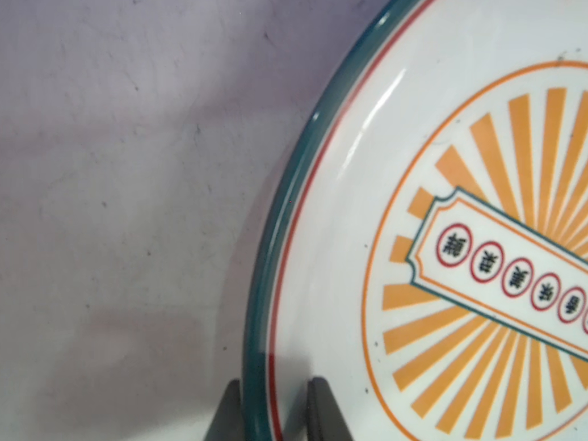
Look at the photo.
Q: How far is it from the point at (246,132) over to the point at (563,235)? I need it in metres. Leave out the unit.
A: 0.103
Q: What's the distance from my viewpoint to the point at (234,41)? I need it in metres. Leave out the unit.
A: 0.091
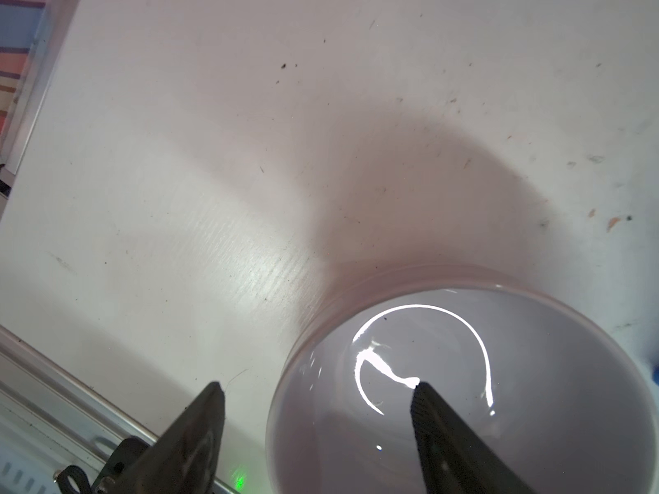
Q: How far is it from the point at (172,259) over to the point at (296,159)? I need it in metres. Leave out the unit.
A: 0.101
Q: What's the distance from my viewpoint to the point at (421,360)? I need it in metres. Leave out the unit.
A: 0.173
